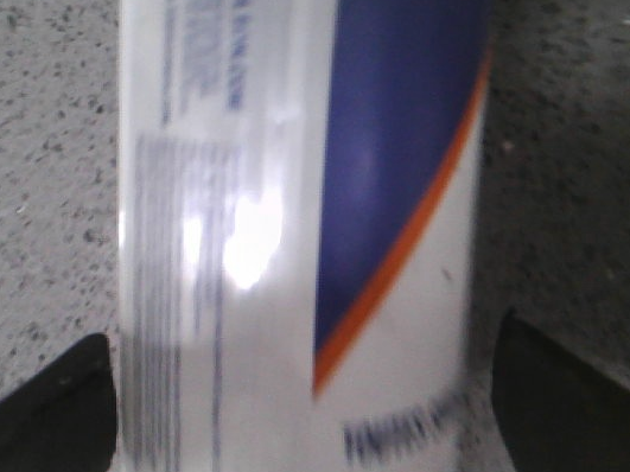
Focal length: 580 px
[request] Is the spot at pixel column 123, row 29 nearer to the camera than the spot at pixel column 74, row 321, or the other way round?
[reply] the spot at pixel column 123, row 29
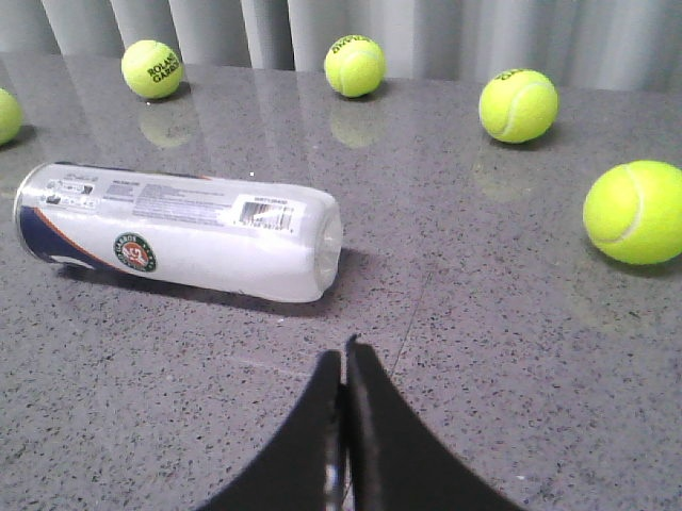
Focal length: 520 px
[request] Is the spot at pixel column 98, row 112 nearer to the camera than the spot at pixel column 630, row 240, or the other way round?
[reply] the spot at pixel column 630, row 240
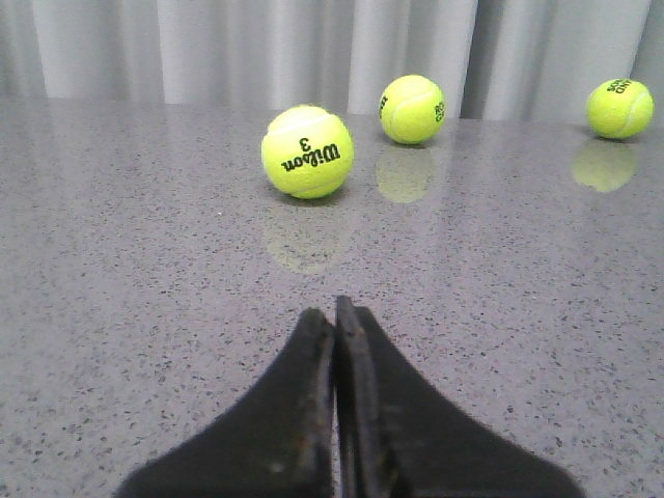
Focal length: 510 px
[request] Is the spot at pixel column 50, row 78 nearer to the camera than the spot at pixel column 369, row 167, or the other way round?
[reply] the spot at pixel column 369, row 167
